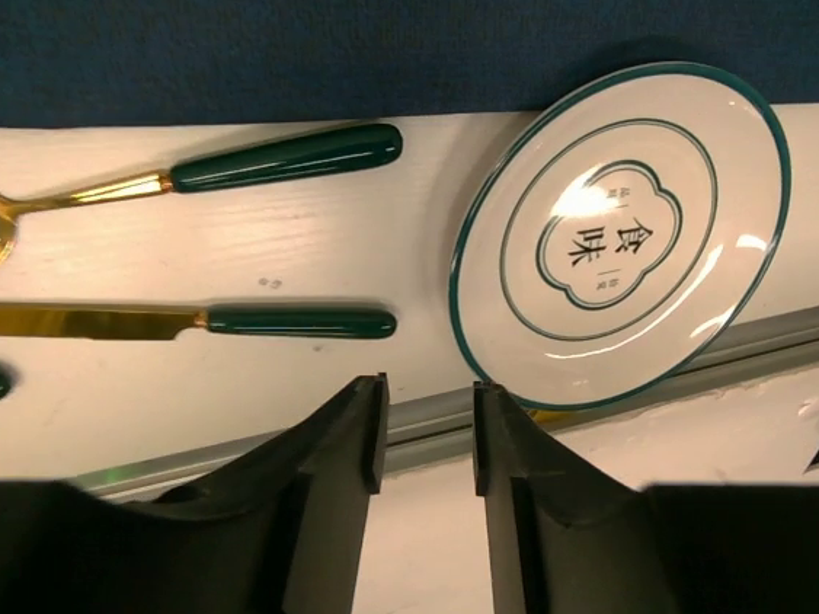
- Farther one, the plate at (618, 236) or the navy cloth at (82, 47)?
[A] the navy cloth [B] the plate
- B
